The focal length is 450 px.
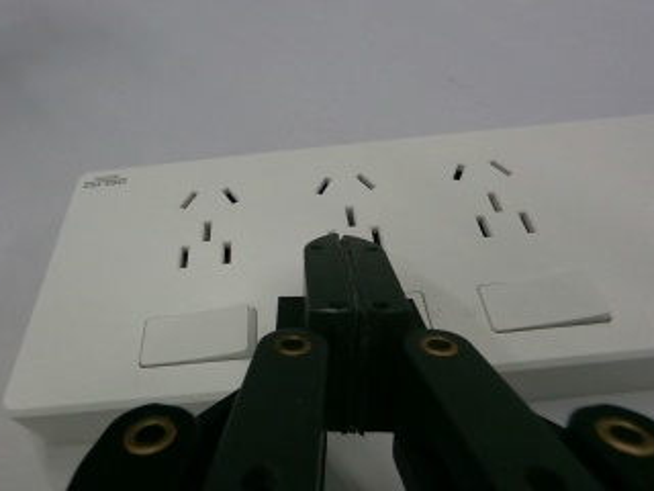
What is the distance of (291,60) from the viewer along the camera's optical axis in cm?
23.7

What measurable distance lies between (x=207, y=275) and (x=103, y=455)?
0.246ft

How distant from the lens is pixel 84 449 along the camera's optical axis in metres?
0.12

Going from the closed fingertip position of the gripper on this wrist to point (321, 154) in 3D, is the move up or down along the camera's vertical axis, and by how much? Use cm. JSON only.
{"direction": "up", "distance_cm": 3.8}

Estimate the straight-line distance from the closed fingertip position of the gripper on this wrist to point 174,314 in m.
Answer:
0.04

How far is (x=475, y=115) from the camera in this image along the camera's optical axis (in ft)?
0.66

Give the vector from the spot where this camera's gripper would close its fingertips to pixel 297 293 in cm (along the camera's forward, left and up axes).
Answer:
(0.0, 1.0, -0.6)

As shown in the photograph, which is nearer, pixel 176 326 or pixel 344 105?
pixel 176 326

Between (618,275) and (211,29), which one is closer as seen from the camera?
(618,275)

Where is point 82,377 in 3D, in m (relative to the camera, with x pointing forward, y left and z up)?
(0.105, 0.060, -0.032)

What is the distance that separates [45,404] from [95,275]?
0.121ft

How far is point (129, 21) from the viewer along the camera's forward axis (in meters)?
0.28

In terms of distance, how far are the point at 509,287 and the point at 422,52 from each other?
0.16 metres

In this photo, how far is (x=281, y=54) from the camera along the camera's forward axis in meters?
0.24

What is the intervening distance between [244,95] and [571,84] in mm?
155

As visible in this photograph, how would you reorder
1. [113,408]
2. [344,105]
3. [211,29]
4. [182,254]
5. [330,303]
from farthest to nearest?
[211,29] → [344,105] → [182,254] → [113,408] → [330,303]

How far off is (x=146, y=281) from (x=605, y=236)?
12.9 cm

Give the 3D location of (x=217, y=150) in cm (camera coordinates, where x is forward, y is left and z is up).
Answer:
(19.3, 4.8, 4.2)

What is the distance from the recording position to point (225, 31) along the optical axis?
26.1 cm

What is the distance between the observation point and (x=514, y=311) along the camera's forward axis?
4.45 inches

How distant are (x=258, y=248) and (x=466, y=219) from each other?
0.06 metres

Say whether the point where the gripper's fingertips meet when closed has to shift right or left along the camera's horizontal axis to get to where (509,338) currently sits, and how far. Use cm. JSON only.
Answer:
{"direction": "right", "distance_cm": 4.1}

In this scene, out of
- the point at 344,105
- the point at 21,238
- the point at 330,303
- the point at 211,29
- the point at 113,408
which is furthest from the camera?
the point at 211,29

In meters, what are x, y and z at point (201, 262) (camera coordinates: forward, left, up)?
(0.126, 0.036, -0.005)

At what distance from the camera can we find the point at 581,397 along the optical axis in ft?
0.35

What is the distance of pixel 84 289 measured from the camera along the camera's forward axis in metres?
0.12

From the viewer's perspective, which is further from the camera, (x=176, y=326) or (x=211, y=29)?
(x=211, y=29)
